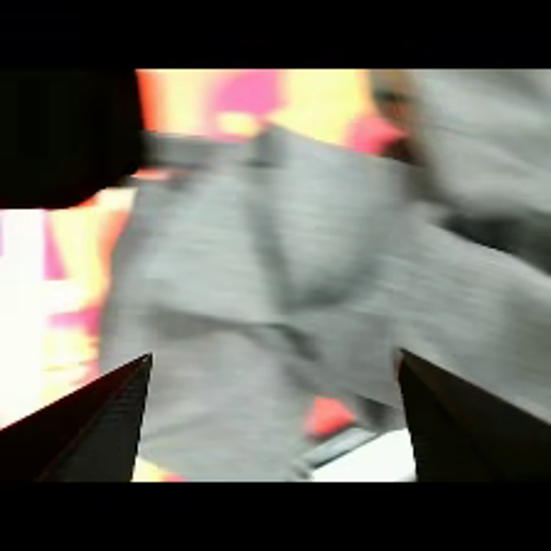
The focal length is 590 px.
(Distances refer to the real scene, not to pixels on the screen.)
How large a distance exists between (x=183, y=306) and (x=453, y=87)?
0.260 meters

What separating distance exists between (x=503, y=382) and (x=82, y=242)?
33.2 cm

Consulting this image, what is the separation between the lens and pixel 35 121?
14.01 inches

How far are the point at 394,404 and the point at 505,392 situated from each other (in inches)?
3.96

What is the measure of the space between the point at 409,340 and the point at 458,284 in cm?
5.9

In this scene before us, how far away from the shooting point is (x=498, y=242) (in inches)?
18.05

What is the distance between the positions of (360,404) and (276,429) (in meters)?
0.065

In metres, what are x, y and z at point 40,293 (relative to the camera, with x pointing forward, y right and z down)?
(0.364, -0.133, 0.006)

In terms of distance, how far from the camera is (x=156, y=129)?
38.1cm

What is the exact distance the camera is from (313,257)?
419mm

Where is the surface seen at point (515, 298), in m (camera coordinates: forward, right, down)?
(0.455, 0.199, 0.011)

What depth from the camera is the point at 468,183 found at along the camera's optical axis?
17.69 inches

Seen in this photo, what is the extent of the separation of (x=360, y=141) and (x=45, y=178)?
22.0 centimetres

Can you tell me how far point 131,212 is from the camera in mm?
379

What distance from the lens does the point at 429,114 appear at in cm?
44.0

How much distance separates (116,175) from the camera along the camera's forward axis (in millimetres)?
374

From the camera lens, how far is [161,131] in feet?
1.256

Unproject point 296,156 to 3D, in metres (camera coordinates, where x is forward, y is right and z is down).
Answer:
(0.413, 0.028, -0.090)
